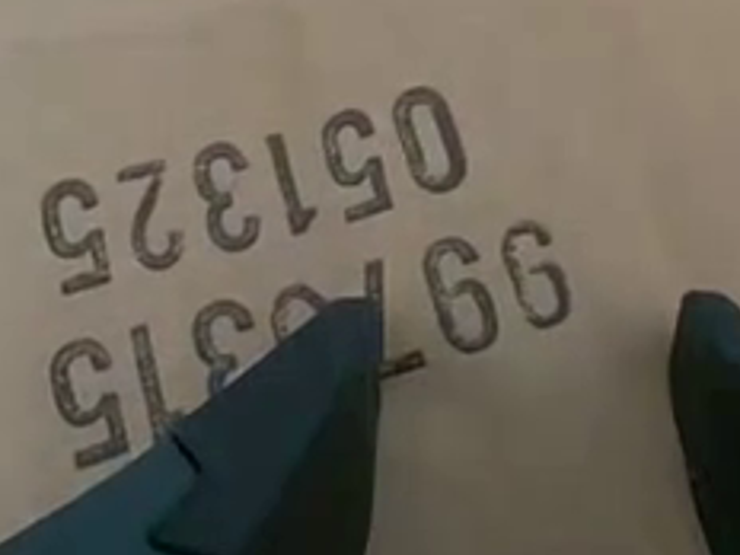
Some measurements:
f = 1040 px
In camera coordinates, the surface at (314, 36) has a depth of 0.114 m.
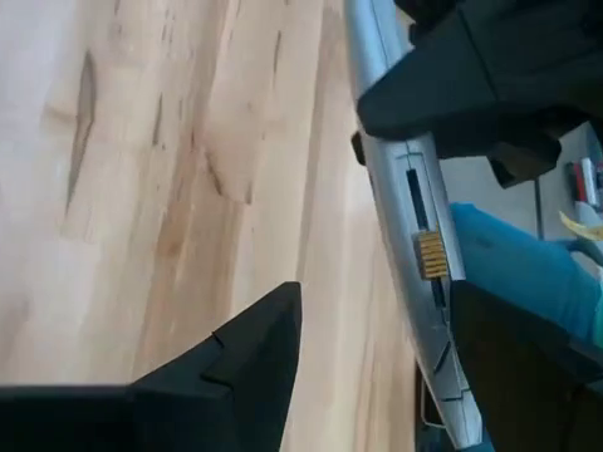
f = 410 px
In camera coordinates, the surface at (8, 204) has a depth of 0.206 m.
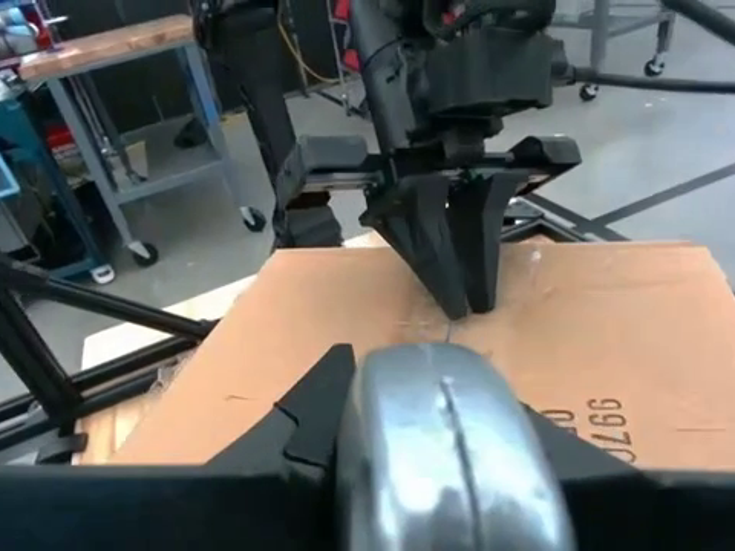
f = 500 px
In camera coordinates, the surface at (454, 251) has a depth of 0.284 m.
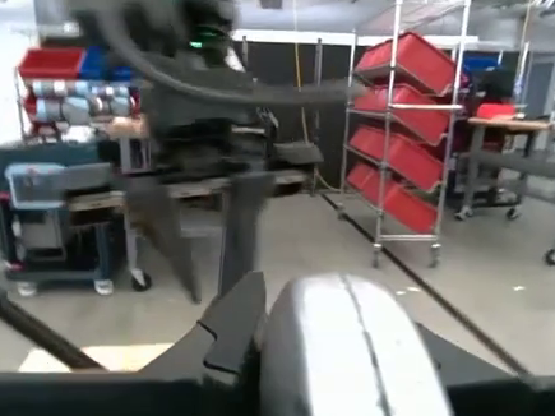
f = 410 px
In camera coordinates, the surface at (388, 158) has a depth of 2.993 m.
